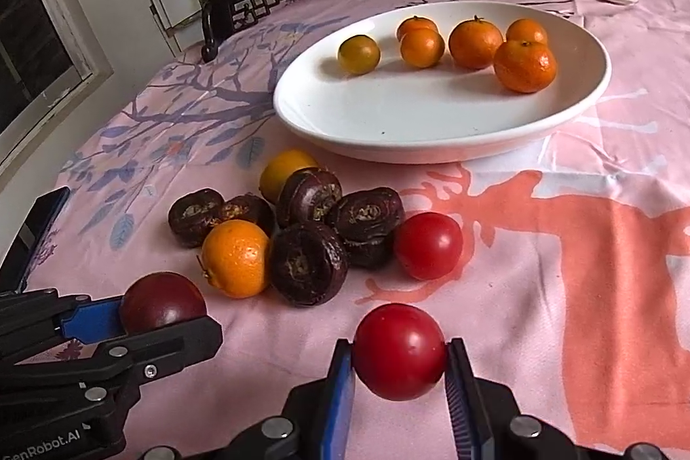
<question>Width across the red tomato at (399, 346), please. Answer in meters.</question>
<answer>0.026 m</answer>
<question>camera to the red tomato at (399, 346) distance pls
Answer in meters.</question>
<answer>0.107 m</answer>
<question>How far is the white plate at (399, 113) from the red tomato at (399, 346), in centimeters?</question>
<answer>21.2 cm</answer>
